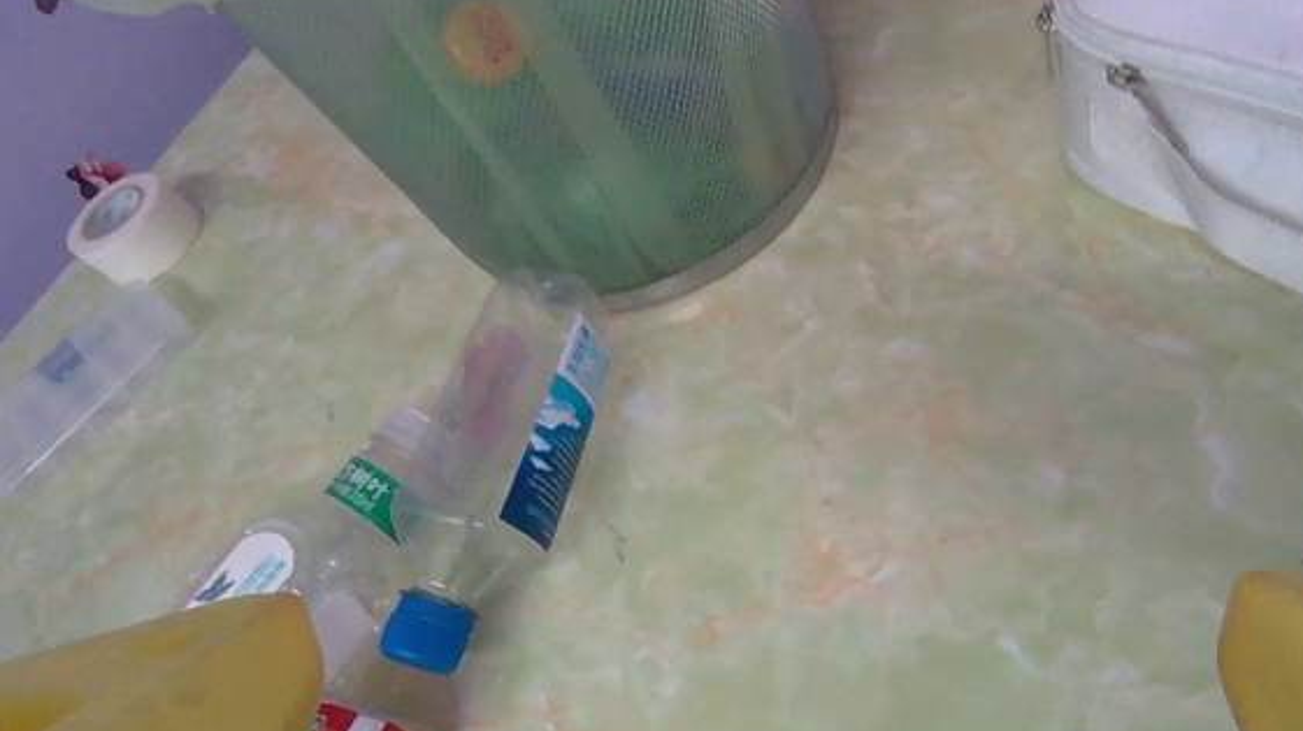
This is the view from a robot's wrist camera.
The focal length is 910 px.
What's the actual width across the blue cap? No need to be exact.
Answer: 1 inch
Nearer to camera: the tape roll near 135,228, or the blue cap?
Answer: The blue cap
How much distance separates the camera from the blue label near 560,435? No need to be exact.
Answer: 14 inches
